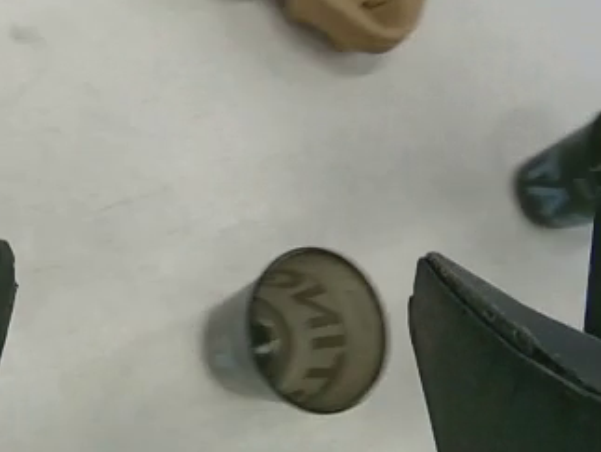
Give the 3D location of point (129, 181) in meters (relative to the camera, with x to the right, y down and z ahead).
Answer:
(-0.110, -0.029, 0.463)

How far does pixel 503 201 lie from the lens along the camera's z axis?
2.066 ft

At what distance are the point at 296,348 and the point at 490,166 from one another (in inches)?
10.48

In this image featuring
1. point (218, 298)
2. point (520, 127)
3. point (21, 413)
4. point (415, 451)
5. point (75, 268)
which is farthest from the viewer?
point (520, 127)

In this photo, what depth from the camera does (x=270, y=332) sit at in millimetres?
481

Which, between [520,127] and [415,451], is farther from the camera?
[520,127]

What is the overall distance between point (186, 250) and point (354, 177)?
15.1 cm

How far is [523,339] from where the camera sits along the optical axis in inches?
3.90

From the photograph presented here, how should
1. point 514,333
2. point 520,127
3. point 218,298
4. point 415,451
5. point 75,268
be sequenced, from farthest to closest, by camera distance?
point 520,127
point 415,451
point 218,298
point 75,268
point 514,333

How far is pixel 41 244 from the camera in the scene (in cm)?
42.5

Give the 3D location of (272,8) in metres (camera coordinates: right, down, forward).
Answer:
(-0.022, -0.168, 0.557)

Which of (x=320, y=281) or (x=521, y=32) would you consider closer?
(x=320, y=281)

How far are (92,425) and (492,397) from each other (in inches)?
13.92

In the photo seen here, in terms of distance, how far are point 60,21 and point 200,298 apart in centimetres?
20.4

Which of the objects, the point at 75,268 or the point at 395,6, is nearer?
the point at 75,268

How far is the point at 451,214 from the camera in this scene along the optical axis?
59.7 cm

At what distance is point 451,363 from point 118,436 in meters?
0.338

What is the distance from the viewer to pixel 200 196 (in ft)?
1.596

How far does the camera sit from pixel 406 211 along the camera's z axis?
0.574m

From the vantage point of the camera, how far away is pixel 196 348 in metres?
0.460

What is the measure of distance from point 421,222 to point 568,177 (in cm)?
11.6

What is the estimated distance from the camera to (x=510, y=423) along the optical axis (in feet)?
0.326

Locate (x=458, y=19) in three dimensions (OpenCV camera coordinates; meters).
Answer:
(0.142, -0.186, 0.662)
